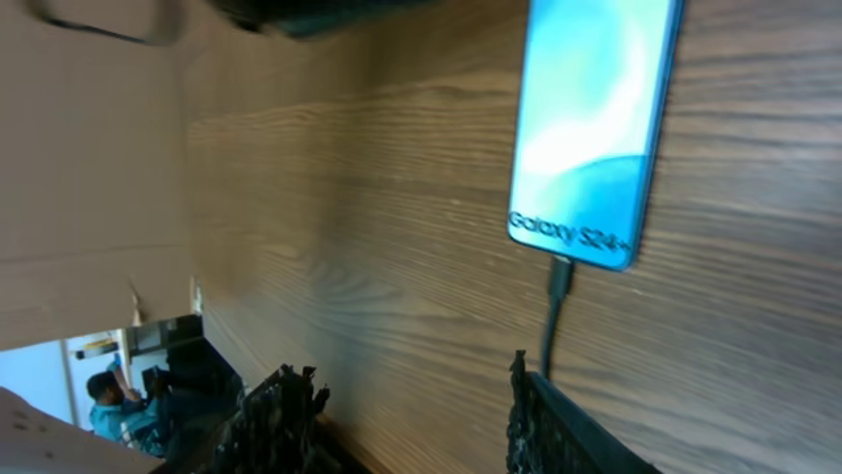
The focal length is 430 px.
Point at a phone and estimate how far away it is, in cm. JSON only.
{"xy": [600, 41], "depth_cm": 20.3}
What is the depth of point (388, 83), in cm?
33.7
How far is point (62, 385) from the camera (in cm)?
311.8
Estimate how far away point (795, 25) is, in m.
0.158
